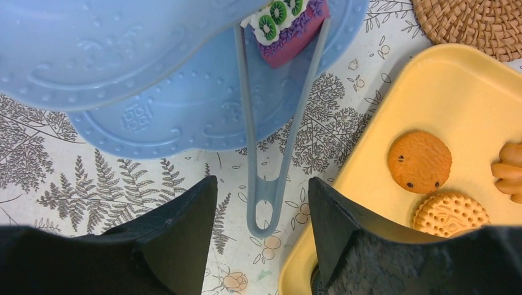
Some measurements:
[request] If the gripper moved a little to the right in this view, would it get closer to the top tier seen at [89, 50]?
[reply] No
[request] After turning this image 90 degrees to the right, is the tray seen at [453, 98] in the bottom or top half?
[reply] Bottom
